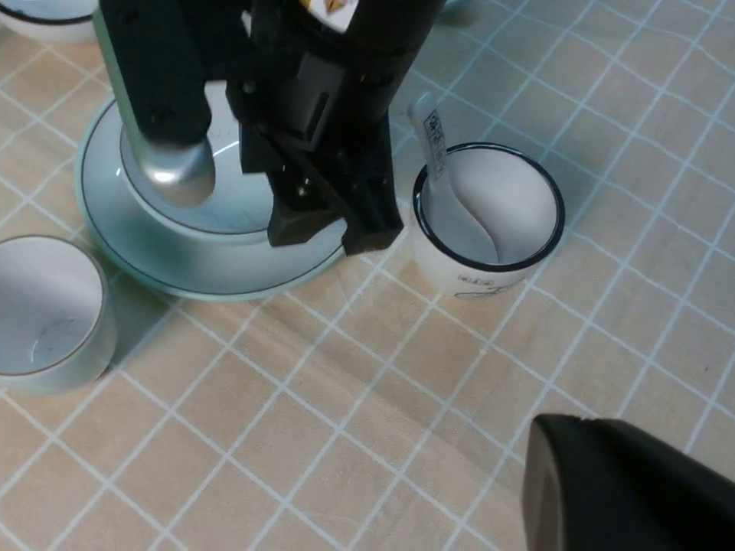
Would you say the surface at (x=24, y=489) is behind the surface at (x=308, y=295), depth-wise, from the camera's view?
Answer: nope
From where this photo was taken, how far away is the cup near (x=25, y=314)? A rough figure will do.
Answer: 36 cm
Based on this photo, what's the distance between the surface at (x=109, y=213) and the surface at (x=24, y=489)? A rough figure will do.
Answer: 16 cm
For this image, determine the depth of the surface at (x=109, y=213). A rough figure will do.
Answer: 40 cm
